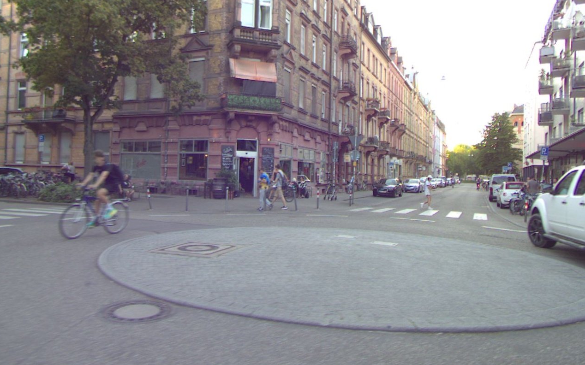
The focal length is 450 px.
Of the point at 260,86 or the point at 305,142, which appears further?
the point at 305,142

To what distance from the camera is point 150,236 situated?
8653mm

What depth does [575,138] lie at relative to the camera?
27299 mm

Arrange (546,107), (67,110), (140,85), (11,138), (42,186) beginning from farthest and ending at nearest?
1. (546,107)
2. (11,138)
3. (67,110)
4. (140,85)
5. (42,186)

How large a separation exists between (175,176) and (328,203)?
918cm

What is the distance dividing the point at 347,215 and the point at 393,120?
46.7 m

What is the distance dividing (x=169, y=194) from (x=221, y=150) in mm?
3750

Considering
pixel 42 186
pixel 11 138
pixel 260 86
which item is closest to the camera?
pixel 42 186

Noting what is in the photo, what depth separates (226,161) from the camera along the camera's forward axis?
24316 millimetres

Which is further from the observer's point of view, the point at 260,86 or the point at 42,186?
the point at 260,86

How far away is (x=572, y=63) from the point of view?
3140 cm

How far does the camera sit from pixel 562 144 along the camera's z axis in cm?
3227

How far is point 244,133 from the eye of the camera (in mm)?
24916

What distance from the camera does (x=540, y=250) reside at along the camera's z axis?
9358 mm

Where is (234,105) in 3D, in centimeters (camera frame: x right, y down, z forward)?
(-304, -388, 2347)

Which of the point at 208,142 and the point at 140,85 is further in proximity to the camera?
the point at 140,85

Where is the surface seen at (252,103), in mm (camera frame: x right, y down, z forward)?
(-2176, -4053, 23887)

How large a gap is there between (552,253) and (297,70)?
868 inches

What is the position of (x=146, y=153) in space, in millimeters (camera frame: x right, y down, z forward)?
(-8618, -1633, 26086)

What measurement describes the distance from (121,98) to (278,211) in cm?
1548

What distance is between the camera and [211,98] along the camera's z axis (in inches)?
952

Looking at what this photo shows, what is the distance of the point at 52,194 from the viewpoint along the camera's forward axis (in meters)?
19.4

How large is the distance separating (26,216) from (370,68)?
43.4 m
